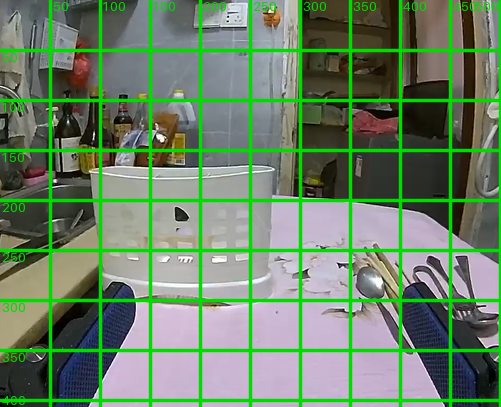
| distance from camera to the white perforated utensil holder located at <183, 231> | 288 mm. |
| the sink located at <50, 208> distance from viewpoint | 768 mm. |
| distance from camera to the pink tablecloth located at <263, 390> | 196 mm. |
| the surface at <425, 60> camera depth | 1638 mm. |
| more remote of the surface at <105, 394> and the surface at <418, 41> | The surface at <418, 41>. |
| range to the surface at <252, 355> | 234 mm. |
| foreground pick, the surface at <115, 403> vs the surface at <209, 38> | The surface at <115, 403>. |
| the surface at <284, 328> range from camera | 268 mm. |
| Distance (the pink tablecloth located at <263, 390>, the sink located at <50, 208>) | 814 mm. |
